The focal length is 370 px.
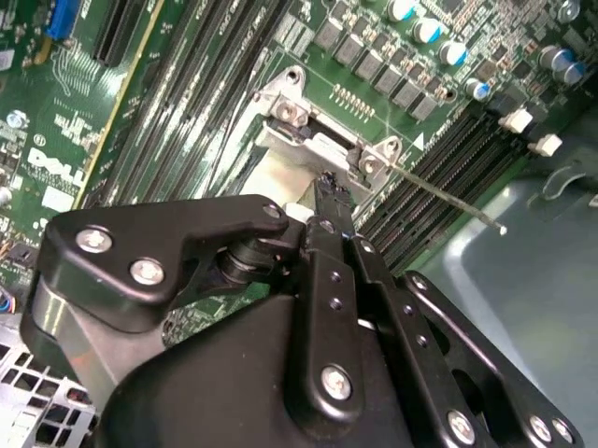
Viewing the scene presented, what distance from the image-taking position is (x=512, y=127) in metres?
0.15

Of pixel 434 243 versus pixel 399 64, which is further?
pixel 434 243

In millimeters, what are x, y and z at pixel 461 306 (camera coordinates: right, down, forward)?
(79, 41, 178)

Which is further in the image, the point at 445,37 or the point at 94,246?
the point at 445,37

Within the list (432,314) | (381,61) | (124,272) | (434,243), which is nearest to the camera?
(124,272)

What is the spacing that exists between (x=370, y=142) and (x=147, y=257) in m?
0.13

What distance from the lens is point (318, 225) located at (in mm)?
122

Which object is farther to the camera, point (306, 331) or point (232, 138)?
point (232, 138)

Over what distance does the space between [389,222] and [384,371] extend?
0.399ft

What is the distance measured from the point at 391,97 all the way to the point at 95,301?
0.456 ft

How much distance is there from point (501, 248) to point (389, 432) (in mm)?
142

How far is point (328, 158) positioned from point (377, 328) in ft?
0.31

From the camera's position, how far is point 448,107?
16.5cm

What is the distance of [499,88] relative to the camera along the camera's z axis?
6.32 inches

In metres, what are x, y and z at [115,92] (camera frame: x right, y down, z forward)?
(-0.079, -0.056, 0.159)

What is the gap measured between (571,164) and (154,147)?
0.618ft

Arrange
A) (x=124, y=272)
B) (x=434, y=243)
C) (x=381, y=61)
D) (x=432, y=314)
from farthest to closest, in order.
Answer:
(x=434, y=243)
(x=381, y=61)
(x=432, y=314)
(x=124, y=272)

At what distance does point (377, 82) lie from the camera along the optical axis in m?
0.15

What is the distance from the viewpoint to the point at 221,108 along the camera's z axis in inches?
6.37

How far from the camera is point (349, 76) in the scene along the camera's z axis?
6.19 inches

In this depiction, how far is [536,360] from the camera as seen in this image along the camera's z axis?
0.14 metres

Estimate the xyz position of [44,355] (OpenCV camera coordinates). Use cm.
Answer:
(-5.3, 2.8, 7.6)

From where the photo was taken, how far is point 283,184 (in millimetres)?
175
